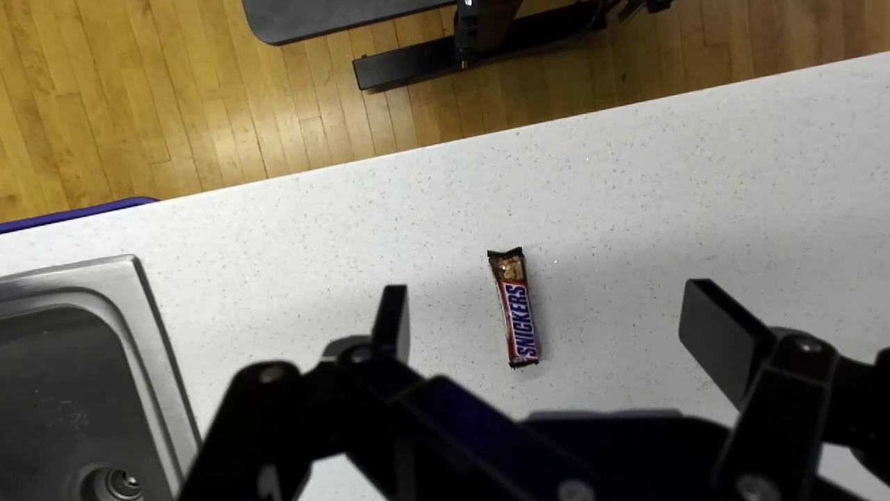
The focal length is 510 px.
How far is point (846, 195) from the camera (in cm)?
48.8
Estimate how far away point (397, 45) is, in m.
1.270
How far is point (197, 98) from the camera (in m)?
1.293
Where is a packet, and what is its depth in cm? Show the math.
Location: (516, 309)
Edges: (505, 251), (527, 365)
Apparent size = sqrt((527 - 505)^2 + (365 - 251)^2) = 116 px
Actual size: about 11.4 cm
Depth = focal length * actual size / apparent size = 510 * 11.4 / 116 = 50.1 cm
